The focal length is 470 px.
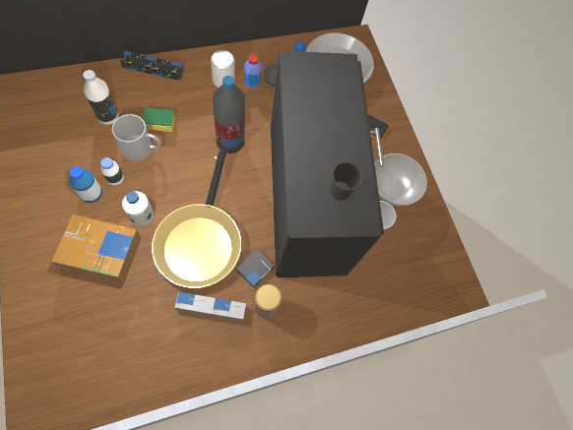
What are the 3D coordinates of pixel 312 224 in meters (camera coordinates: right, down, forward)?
(0.057, 0.021, 1.013)

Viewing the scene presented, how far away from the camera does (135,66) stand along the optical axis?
1512 millimetres

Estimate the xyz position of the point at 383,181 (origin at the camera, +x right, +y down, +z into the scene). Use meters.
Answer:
(0.308, -0.106, 1.469)

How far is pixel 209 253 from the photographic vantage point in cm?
133.4

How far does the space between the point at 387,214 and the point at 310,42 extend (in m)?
0.67

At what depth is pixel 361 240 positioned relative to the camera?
103.9cm

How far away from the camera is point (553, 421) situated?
2007 millimetres

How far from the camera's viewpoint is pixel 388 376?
2.01 m

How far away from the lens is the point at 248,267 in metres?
1.31

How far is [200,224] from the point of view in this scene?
4.468 feet

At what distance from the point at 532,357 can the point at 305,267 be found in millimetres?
1454

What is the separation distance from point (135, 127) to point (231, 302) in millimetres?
601

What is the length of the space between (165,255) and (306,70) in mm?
634

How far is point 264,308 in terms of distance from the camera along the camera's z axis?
1.18m

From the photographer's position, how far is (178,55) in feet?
5.16

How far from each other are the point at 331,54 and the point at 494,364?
1.61 m

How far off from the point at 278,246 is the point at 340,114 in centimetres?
38.5

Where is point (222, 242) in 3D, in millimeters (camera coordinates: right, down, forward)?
(-181, 78, 1349)
